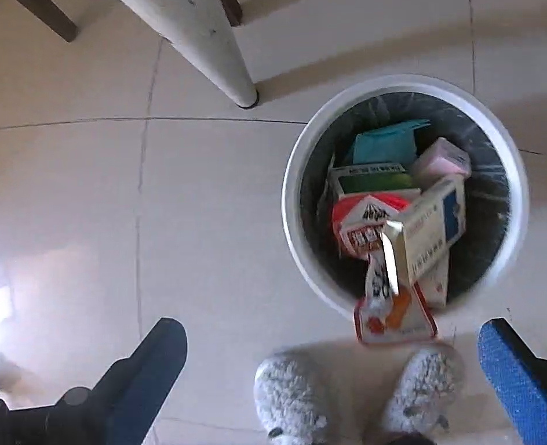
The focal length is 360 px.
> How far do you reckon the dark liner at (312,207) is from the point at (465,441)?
0.637 m
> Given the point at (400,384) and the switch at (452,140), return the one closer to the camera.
not in this picture
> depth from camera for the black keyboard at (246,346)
black keyboard not found
